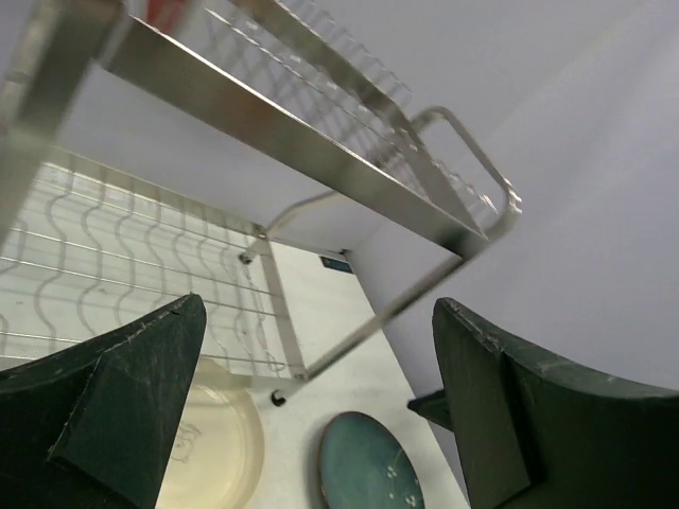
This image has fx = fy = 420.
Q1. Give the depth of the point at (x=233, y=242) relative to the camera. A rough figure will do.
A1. The camera is 29 inches from the point at (x=233, y=242).

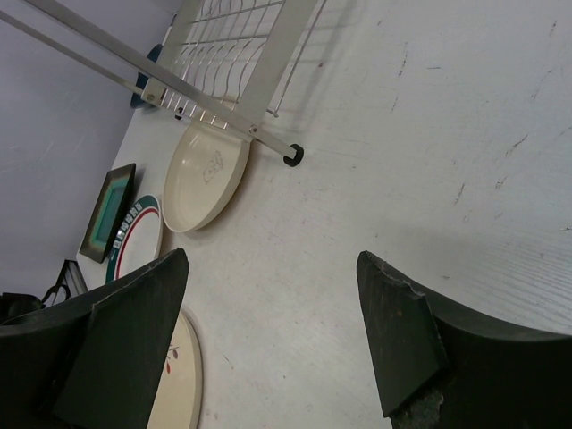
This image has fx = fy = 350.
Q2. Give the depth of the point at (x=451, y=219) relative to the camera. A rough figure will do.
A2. The camera is 9 inches from the point at (x=451, y=219).

